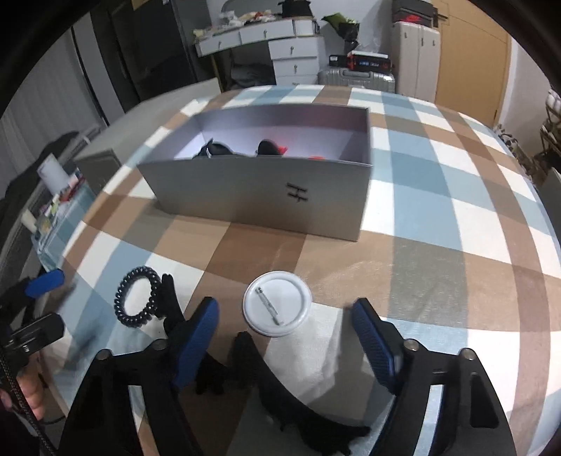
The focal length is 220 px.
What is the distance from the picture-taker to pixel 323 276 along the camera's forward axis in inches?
5.39

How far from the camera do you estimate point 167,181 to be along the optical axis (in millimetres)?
151

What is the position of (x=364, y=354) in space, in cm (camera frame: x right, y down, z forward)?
(4.4, 6.3, 10.5)

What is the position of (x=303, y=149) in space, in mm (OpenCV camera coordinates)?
(16, -94, 202)

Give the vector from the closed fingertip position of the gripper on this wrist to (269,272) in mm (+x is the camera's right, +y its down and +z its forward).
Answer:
(-12, -17, 10)

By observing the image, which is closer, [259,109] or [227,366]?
[227,366]

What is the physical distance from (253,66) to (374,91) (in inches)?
65.16

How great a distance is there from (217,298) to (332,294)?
75mm

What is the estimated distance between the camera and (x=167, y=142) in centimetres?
17.0

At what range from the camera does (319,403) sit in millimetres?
92

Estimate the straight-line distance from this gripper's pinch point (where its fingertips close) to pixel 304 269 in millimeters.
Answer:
26

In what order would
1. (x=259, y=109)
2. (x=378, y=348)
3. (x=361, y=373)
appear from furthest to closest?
(x=259, y=109) → (x=361, y=373) → (x=378, y=348)

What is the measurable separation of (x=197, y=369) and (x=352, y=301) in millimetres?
94

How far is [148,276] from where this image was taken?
0.147 m

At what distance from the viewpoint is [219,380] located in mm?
102

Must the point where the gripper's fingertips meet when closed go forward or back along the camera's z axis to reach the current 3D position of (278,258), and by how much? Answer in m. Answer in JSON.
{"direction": "forward", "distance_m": 0.020}

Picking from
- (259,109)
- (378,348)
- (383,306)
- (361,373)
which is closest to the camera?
(378,348)

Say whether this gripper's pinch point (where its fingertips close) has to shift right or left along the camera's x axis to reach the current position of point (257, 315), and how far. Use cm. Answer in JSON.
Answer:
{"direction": "left", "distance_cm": 1.9}

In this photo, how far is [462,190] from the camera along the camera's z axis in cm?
16.7

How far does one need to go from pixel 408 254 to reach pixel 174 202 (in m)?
0.198

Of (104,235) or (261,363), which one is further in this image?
(104,235)

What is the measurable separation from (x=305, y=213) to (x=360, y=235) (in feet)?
0.149

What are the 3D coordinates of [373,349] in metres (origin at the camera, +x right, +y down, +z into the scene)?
(0.037, 0.045, 0.079)

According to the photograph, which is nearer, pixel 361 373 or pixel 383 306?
pixel 361 373

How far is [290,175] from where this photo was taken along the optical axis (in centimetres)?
11.8

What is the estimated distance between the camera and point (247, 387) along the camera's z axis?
0.101 m

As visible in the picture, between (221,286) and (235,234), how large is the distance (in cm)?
4.4
